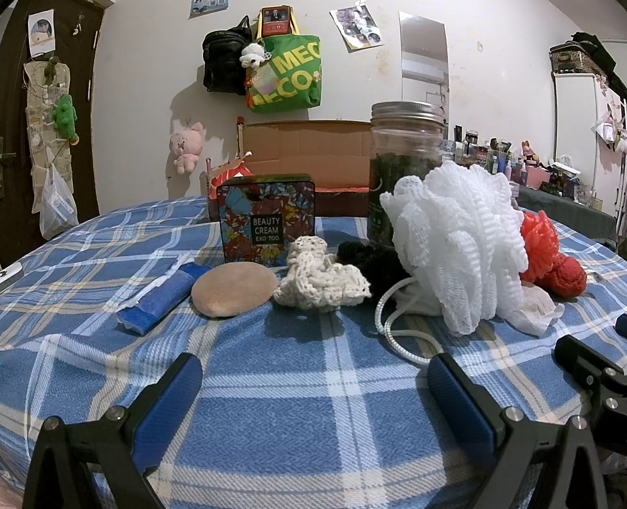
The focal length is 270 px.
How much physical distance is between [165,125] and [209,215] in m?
1.288

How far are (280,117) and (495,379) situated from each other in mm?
1374

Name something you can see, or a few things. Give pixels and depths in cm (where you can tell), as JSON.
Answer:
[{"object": "tan round sponge", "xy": [234, 288], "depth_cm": 15.6}, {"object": "patterned Beauty Cream tin", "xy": [265, 219], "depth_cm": 18.8}, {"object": "blue plaid cloth", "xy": [314, 397], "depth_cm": 9.5}, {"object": "blue packet", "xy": [158, 299], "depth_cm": 13.9}, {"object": "big white mesh pouf", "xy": [458, 241]}, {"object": "tall metal-lidded jar", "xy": [405, 161], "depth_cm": 17.7}]

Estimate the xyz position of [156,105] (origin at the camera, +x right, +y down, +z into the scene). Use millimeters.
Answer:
(-825, -814, 1117)

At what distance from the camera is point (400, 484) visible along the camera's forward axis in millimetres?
58

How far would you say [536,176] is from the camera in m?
1.117

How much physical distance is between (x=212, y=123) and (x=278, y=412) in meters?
1.418

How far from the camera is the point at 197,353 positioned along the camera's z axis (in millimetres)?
115

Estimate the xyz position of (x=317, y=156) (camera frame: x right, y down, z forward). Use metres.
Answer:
(0.007, -0.195, 0.514)

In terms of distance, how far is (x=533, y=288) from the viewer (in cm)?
14.5

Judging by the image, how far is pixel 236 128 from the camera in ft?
4.020

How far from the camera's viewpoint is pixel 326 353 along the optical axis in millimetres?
118

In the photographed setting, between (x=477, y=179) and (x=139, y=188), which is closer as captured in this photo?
(x=477, y=179)

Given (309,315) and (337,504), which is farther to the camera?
(309,315)

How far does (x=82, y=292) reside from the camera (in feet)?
0.539

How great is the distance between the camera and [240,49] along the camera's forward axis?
0.891 metres

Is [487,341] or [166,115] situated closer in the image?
[487,341]

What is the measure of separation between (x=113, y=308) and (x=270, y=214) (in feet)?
0.421
